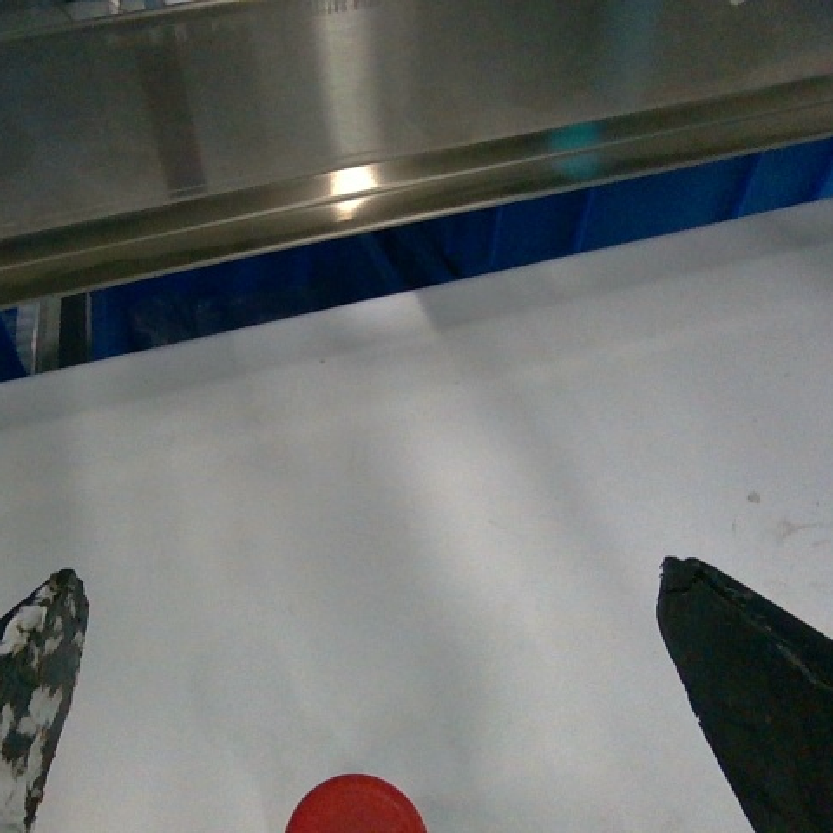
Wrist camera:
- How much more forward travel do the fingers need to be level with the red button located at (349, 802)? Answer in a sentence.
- In the gripper's forward direction, the gap from the tips to the red button located at (349, 802) measures 2.8 centimetres.
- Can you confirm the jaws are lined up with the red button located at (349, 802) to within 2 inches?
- no
